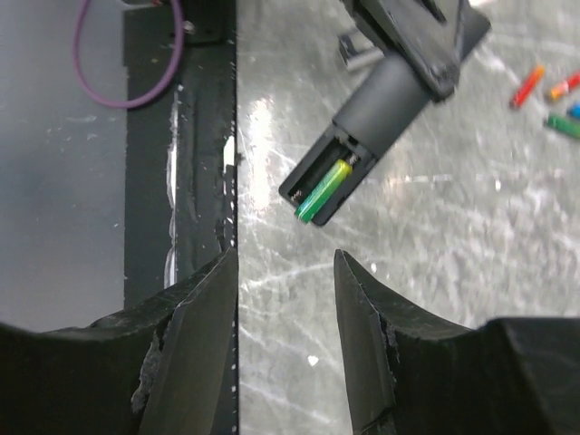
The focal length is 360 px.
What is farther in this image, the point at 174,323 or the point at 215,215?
the point at 215,215

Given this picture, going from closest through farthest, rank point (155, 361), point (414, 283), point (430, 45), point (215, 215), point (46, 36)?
1. point (155, 361)
2. point (430, 45)
3. point (414, 283)
4. point (215, 215)
5. point (46, 36)

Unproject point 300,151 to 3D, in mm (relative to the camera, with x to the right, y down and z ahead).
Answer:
(4, -65, 362)

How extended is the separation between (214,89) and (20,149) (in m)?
0.23

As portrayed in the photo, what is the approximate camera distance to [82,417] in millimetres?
51

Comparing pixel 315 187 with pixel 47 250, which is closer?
pixel 315 187

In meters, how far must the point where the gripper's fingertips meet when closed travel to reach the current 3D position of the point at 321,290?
0.21

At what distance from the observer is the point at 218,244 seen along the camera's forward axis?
14.19 inches

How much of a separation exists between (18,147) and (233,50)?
0.26 meters

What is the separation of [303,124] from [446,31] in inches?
7.55

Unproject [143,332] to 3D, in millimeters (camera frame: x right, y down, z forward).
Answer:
(-29, 22, 67)

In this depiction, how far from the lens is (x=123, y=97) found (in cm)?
38.4

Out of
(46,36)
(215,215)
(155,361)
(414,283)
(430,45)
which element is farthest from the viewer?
(46,36)

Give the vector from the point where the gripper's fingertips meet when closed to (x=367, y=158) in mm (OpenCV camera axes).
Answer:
(47, -52, 59)

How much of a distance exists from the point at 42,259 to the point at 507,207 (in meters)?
0.48

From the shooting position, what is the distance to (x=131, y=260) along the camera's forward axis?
0.36 m

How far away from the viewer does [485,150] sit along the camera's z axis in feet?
1.12

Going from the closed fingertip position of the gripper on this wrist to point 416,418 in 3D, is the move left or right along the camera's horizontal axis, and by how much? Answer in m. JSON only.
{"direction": "right", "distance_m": 0.024}

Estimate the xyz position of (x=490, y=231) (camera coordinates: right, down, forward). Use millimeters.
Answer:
(184, 15, 335)

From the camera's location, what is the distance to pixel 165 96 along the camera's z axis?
14.91 inches

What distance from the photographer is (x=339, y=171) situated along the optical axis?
21.1cm

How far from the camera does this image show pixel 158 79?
38.1cm

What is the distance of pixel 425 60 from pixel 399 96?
0.88 inches

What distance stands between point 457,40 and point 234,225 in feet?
0.82

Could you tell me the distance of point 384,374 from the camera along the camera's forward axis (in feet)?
0.20

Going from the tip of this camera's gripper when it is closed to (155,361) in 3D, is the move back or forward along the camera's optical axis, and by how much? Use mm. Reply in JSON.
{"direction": "back", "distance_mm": 83}

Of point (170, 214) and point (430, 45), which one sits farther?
point (170, 214)
